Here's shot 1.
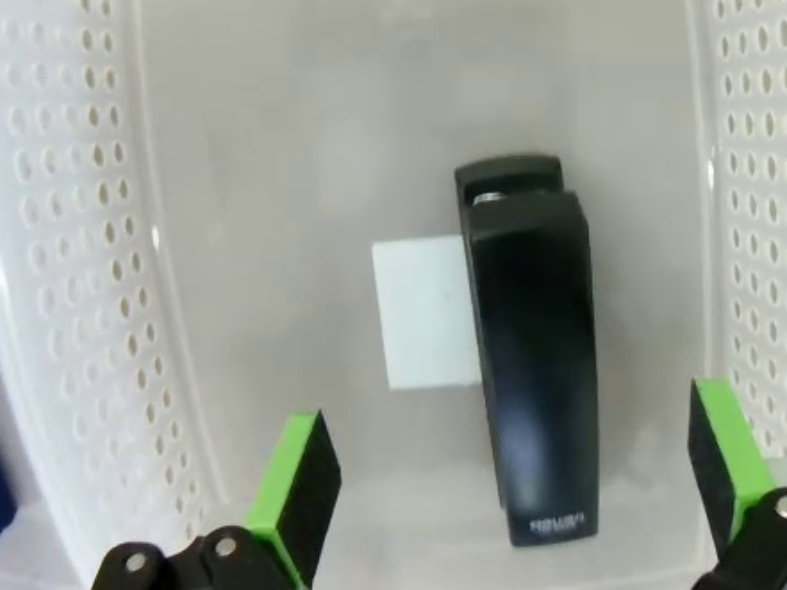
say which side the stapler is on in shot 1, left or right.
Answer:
Right.
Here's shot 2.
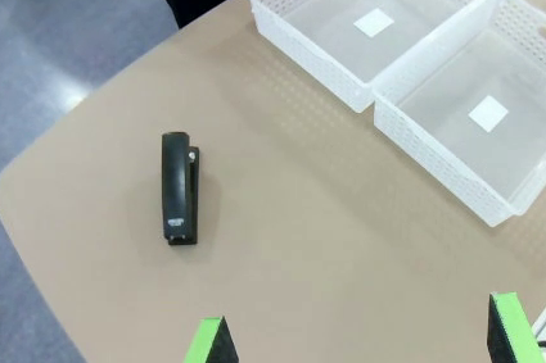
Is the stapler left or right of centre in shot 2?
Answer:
Left.
